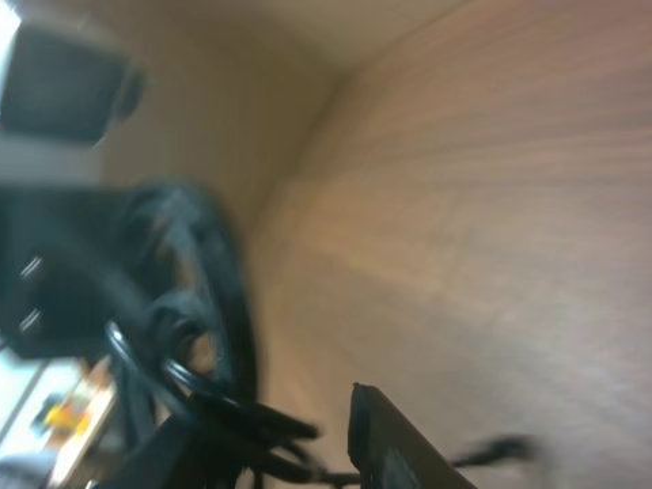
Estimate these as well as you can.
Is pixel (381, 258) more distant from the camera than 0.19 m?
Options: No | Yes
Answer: Yes
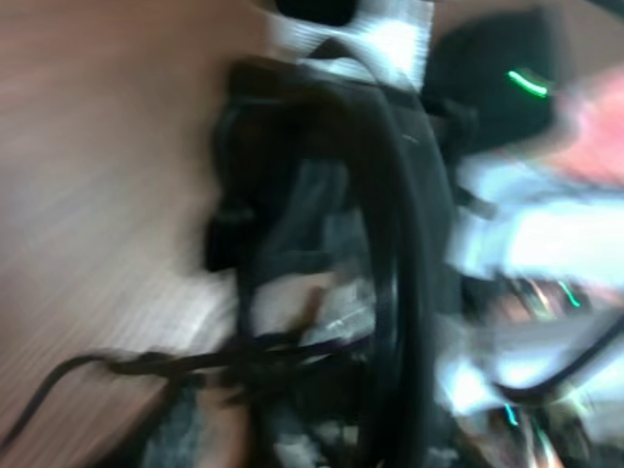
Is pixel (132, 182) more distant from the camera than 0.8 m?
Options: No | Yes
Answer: No
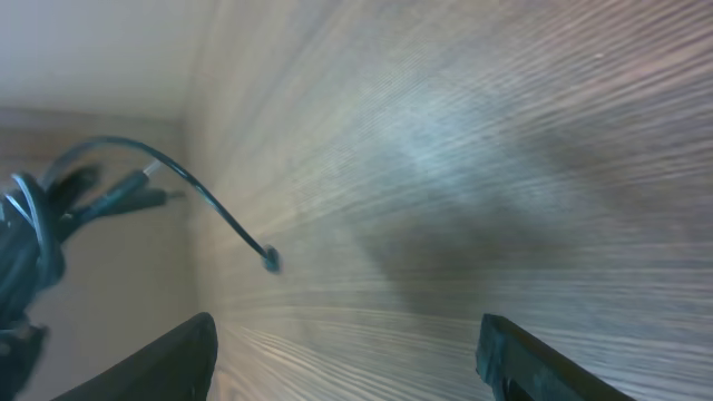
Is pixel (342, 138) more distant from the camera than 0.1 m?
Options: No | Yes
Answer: Yes
